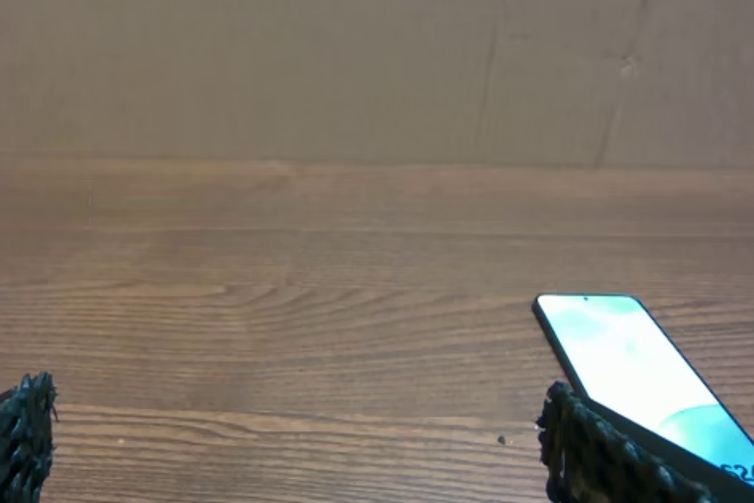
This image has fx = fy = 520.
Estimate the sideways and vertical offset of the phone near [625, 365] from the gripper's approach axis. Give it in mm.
right 200 millimeters, down 143 millimeters
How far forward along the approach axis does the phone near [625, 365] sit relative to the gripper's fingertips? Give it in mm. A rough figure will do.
around 178 millimeters
